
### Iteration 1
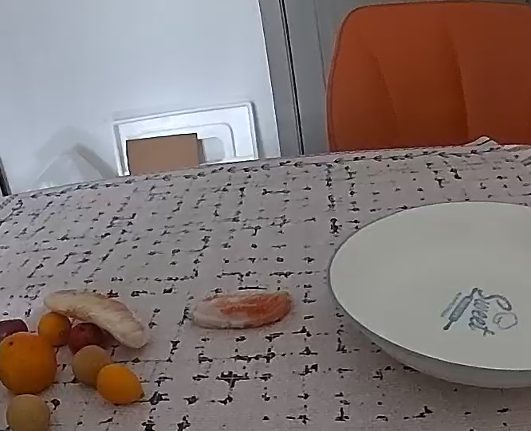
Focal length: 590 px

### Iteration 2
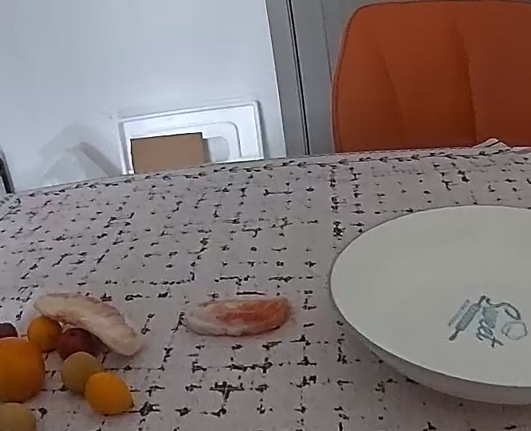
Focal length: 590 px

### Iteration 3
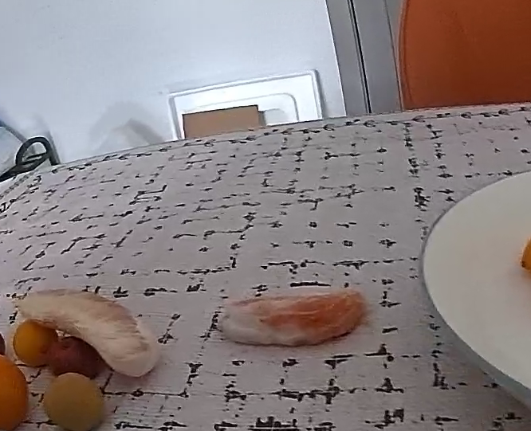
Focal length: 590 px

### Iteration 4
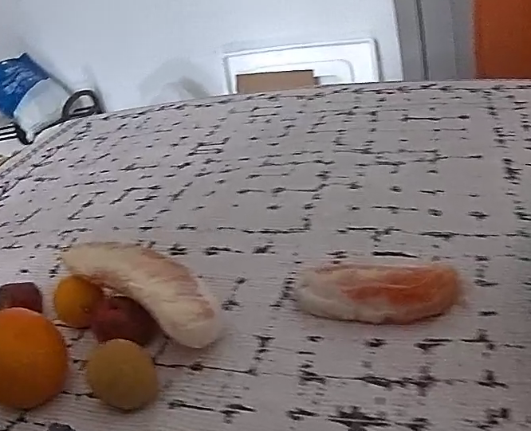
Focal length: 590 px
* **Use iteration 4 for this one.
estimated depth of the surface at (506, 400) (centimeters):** 18
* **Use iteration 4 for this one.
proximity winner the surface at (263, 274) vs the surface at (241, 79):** surface at (263, 274)
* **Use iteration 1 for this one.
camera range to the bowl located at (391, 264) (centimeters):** 41
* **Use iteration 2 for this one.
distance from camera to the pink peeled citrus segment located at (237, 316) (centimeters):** 37
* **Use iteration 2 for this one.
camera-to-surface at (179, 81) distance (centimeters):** 187
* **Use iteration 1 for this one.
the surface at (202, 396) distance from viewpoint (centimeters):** 33
